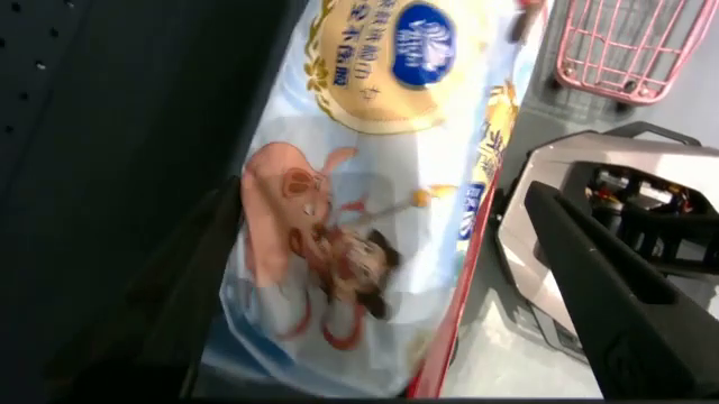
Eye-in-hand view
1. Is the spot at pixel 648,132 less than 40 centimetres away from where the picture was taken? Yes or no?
no
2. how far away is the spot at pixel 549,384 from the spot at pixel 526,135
~72.3 centimetres
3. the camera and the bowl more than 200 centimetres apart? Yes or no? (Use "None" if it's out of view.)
None
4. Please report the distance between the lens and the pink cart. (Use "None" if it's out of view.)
~108.1 centimetres
